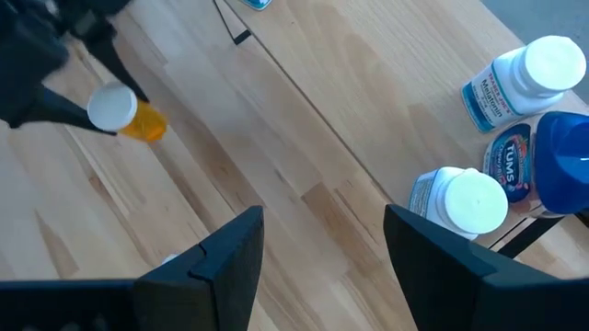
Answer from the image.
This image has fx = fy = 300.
Query: In the camera view, which side of the blue-capped jar, left or right, faces away from the gripper?
Result: Right.
Query: In a y-up frame laid over the photo, is the y component of the offset vector from the blue-capped jar toward the white bottle located at (520,85) negative or positive?
Result: Positive.
Query: If the image is read out row by row starting from the top, is the blue-capped jar reached after the white bottle located at (520,85)?
Result: Yes.
